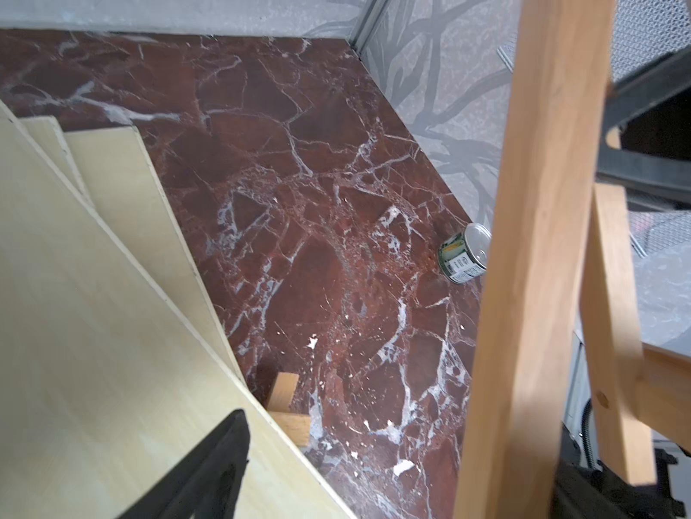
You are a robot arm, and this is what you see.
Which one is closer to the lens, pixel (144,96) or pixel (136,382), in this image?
pixel (136,382)
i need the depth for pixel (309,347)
31.4 cm
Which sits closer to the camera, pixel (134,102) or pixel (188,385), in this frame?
pixel (188,385)
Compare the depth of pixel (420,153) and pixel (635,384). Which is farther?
pixel (420,153)
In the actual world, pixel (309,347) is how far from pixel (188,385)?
14.2 cm
